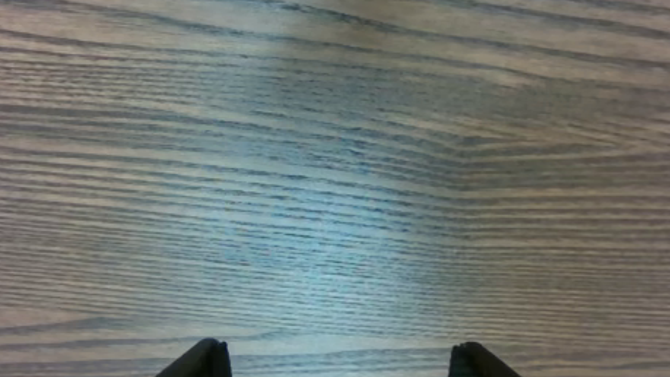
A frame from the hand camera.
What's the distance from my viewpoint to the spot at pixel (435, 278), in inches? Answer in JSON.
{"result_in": 7.0}
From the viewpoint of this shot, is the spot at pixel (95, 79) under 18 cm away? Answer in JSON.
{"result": true}
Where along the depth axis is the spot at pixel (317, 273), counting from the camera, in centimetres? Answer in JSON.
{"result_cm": 18.0}
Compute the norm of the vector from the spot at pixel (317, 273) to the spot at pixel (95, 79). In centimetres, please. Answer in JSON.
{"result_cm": 10.0}
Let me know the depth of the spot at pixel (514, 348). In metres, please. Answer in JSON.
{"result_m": 0.195}
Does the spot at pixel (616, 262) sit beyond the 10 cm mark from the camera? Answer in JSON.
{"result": true}
